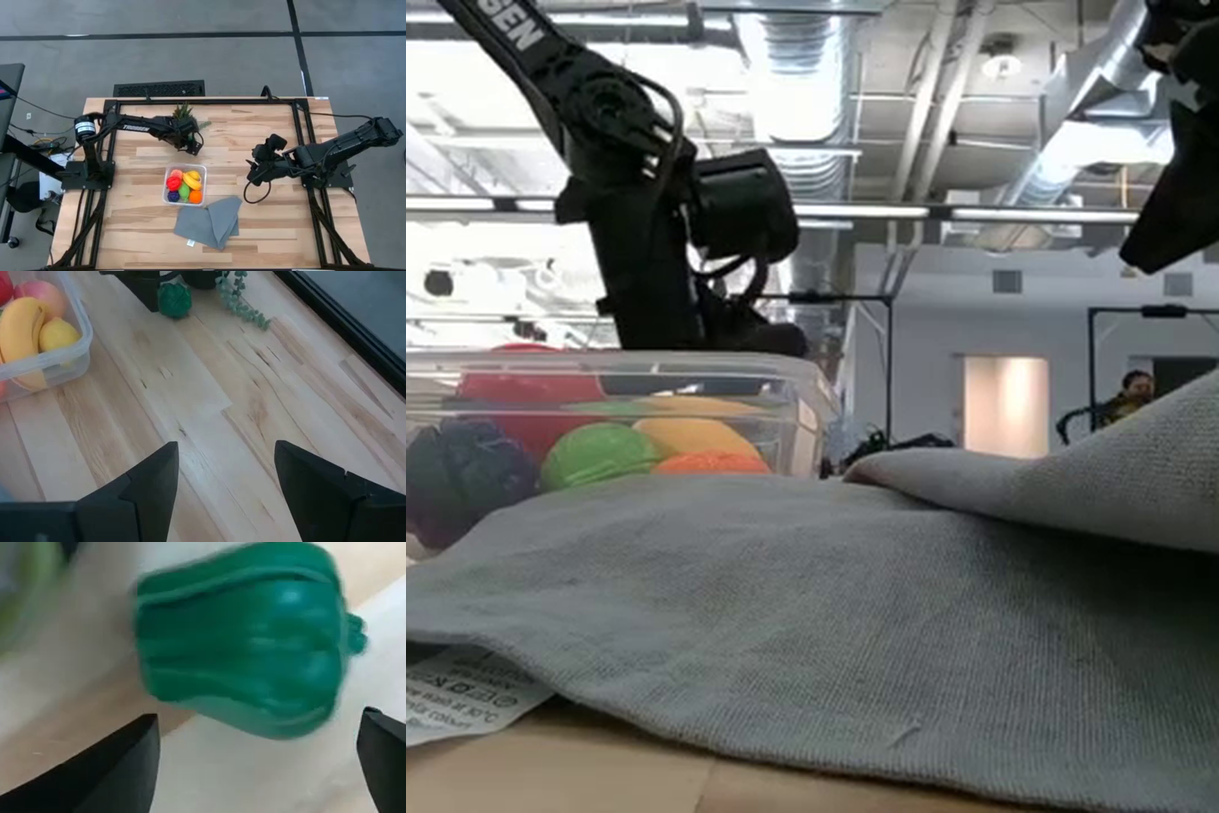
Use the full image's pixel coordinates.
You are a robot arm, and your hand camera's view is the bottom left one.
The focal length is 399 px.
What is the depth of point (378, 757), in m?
0.09
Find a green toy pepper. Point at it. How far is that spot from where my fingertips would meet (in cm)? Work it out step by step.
Where the fingertips would meet: pixel (256, 729), depth ≈ 11.0 cm
Green toy pepper: pixel (247, 638), depth ≈ 8.4 cm
Forward = object depth − fingertip depth = 8.4 − 11.0 = -2.6 cm
Right of the fingertips ≈ -0.4 cm
Down from the fingertips ≈ -2.4 cm
Straight-line distance = √(forward² + right² + down²) = √((-2.6)² + (-0.4)² + (-2.4)²) = 3.6 cm
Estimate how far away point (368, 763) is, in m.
0.10
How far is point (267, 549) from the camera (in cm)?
8.8
